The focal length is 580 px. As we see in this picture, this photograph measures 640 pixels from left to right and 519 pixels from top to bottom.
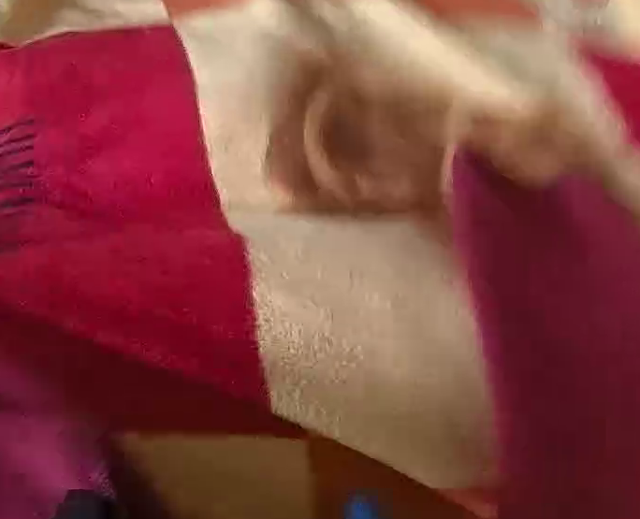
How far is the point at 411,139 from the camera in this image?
26.4 centimetres

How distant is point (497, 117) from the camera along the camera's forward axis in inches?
11.23

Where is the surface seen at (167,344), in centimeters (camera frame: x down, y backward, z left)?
(2.3, -15.4, 4.2)

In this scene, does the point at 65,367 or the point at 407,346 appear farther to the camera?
the point at 407,346

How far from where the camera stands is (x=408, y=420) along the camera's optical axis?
15.3cm

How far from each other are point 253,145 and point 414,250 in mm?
95

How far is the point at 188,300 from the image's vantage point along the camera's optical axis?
16.4 cm

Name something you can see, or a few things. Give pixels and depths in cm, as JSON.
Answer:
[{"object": "loose dark red sleeve", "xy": [588, 367], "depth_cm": 16.6}]

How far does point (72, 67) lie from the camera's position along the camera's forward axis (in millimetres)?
284

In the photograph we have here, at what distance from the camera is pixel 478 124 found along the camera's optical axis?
0.919ft

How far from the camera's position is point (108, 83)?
0.275 metres

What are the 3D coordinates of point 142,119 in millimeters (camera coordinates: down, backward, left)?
(-68, -260, 81)

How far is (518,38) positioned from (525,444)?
27.0 centimetres

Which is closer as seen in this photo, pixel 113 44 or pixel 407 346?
pixel 407 346

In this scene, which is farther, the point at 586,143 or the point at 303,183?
the point at 586,143

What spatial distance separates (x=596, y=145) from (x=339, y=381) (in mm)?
222

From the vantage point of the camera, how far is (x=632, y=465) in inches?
5.92

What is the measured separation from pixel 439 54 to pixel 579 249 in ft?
0.468
